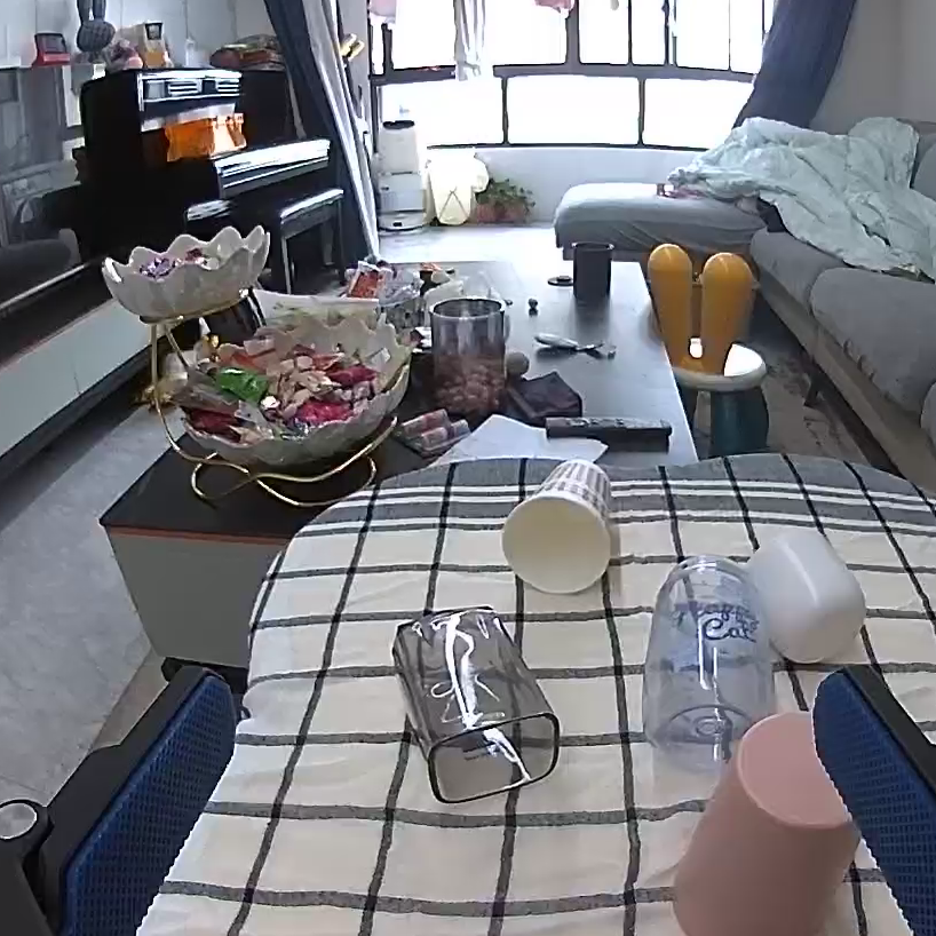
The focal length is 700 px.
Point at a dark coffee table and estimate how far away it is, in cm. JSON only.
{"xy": [640, 367], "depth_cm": 111.2}
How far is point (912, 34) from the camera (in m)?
2.481
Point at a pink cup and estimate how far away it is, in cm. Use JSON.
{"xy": [764, 840], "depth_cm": 21.9}
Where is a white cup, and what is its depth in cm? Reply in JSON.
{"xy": [807, 595], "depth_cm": 40.2}
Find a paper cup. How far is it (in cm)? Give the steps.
Position in the image: (560, 524)
Endpoints: (502, 527), (611, 527)
Span in the image = 611 - 502 = 109 px
True span ~ 7.4 cm
Depth = focal length * true span / span in the image = 700 * 7.4 / 109 = 47.5 cm
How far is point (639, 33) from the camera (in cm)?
395.3
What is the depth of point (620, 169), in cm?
453.8
